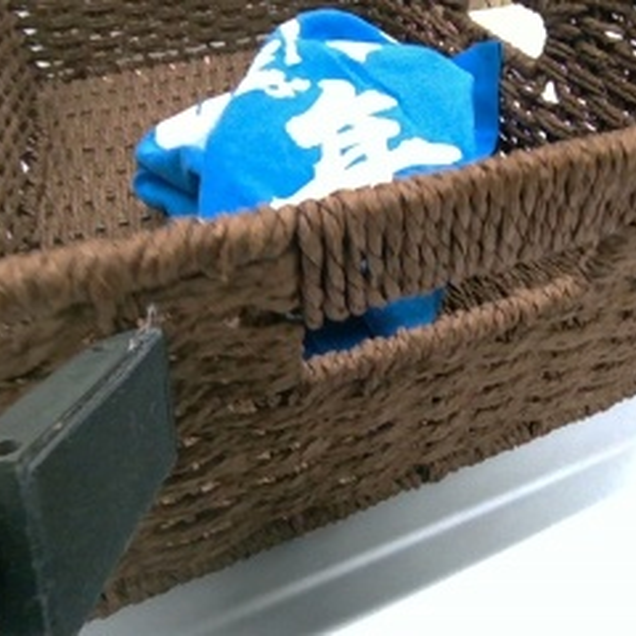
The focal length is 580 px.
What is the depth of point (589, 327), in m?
0.164
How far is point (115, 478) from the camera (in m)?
0.075
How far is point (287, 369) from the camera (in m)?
0.125
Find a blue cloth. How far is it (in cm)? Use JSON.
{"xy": [353, 112], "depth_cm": 19.3}
